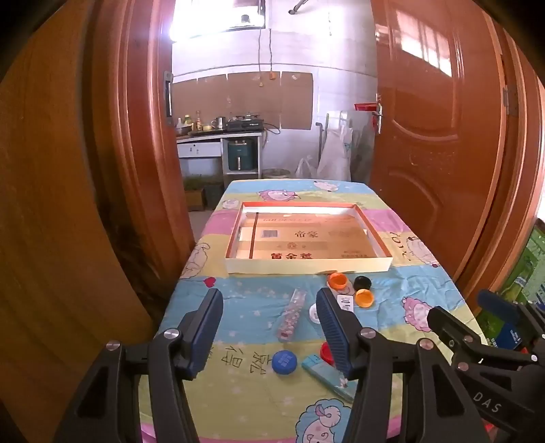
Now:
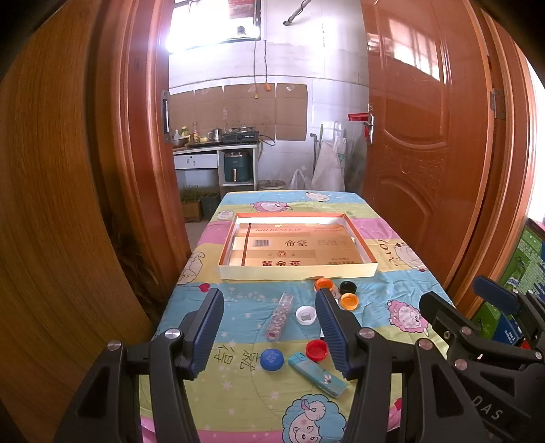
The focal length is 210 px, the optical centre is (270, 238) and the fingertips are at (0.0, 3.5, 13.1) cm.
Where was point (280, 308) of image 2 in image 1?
[293, 305]
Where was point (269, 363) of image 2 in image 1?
[282, 366]
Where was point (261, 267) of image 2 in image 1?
[270, 260]
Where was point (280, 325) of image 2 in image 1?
[293, 324]
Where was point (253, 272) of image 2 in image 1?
[262, 265]
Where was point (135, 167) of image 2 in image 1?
[134, 153]
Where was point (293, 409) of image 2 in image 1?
[307, 415]
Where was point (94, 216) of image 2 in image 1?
[88, 207]
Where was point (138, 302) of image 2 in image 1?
[138, 299]
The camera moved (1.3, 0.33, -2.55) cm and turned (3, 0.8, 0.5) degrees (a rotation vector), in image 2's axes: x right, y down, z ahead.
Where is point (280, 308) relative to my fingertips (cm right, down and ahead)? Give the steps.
Same point in image 1: (293, 305)
Lens distortion: small
With the camera's turn undone = (293, 305) rotated by (-3, -0.8, -0.5) degrees = (291, 317)
Shift in x = 291 - 280 = 11 px
Pixels from centre = 291 - 270 = 21 px
Depth = (focal length * move right - pixels from centre * move ahead) / shift = (210 * 1.3 - 21 * (-2.55)) / 11 = (273 - (-53.55)) / 11 = 326.55 / 11 = 29.7 cm
Right of the camera: about 1.5 cm
Down from the camera: about 10.3 cm
From the fingertips = (right, down, depth) - fingertips = (1.5, 10.3, 29.7) - (0.0, 3.5, 13.1) = (1.5, 6.8, 16.6) cm
Between the fingers? no
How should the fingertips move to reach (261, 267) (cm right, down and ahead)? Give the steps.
Same point in image 1: (270, 260)
Lens distortion: small
With the camera's turn undone = (270, 260) rotated by (-3, -0.8, -0.5) degrees = (267, 271)
Shift in x = 267 - 261 = 6 px, too small to triangulate
Depth by eye: about 35.9 cm
Right of the camera: about -1.7 cm
Down from the camera: about 5.0 cm
From the fingertips = (right, down, depth) - fingertips = (-1.7, 5.0, 35.9) - (0.0, 3.5, 13.1) = (-1.7, 1.5, 22.8) cm
Between the fingers? no
